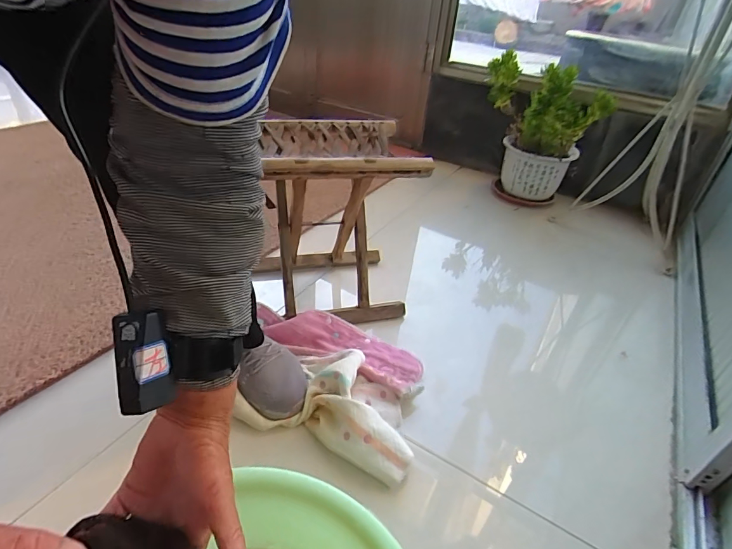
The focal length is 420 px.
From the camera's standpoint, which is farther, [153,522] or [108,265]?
[108,265]

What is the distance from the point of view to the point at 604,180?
3.866 ft

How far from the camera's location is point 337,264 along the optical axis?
3.225 ft

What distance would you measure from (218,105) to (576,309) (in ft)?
5.22

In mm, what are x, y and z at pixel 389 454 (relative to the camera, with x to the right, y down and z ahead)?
(33, 247, 576)

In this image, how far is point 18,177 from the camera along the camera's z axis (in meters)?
1.14

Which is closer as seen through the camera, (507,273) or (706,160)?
(706,160)

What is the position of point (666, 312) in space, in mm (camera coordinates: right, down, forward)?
(722, 91, 1006)

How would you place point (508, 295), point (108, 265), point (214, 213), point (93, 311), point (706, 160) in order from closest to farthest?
point (214, 213)
point (93, 311)
point (108, 265)
point (706, 160)
point (508, 295)

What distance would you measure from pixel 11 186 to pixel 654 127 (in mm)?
1672

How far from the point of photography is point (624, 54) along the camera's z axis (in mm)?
1269

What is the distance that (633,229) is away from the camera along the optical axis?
3.769ft

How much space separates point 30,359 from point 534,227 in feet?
4.15

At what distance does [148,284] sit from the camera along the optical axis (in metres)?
0.30

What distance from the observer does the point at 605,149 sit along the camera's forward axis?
3.978 ft

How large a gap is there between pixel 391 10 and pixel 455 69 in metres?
0.37

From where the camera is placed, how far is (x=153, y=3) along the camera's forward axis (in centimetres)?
22.4

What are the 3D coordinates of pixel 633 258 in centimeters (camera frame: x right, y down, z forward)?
(72.7, -4.2, 113.5)

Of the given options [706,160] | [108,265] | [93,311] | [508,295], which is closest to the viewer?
[93,311]

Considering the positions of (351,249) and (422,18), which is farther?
(422,18)

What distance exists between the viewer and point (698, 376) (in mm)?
685

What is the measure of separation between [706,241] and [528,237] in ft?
1.46

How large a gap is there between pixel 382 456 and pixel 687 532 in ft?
1.31
